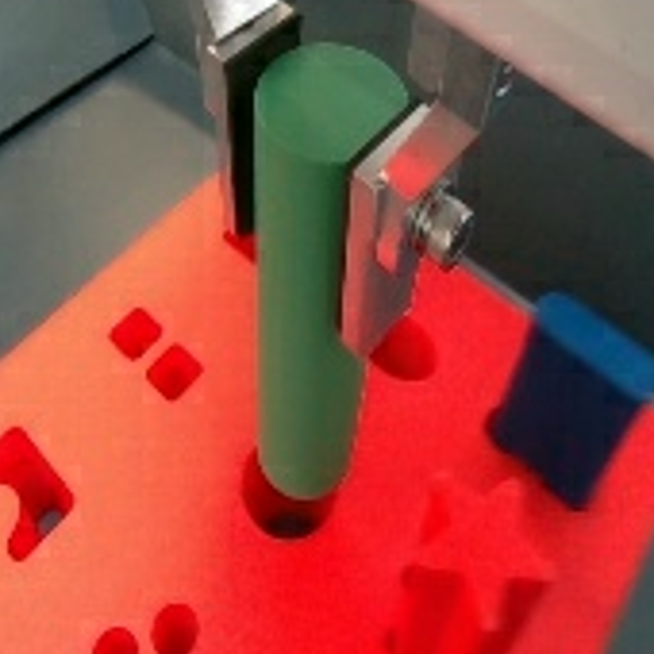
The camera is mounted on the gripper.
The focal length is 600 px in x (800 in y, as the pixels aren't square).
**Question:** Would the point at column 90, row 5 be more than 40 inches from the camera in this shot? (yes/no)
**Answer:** no

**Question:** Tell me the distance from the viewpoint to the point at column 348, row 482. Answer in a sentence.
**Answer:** I'd estimate 8.8 inches.

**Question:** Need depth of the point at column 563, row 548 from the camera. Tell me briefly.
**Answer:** Maybe 8.4 inches.

